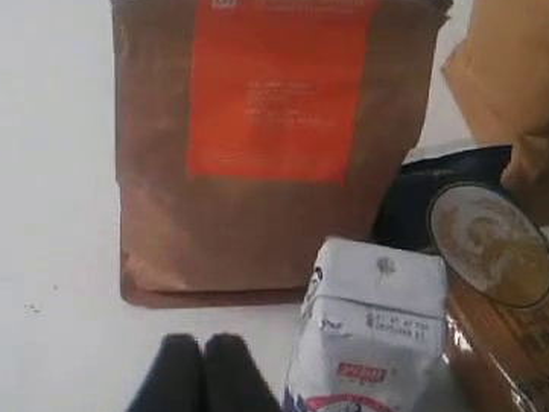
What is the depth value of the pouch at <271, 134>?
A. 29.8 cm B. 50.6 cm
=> A
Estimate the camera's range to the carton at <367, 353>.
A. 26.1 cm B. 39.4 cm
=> A
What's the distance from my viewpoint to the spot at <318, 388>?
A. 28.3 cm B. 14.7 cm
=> A
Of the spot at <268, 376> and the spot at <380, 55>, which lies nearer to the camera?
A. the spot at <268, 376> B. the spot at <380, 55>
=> B
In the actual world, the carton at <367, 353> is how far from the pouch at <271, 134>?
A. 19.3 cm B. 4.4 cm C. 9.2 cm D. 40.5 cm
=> C
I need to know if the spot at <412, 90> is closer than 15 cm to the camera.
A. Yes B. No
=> B
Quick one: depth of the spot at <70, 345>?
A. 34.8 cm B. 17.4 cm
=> A
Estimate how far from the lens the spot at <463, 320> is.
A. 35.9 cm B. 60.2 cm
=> A
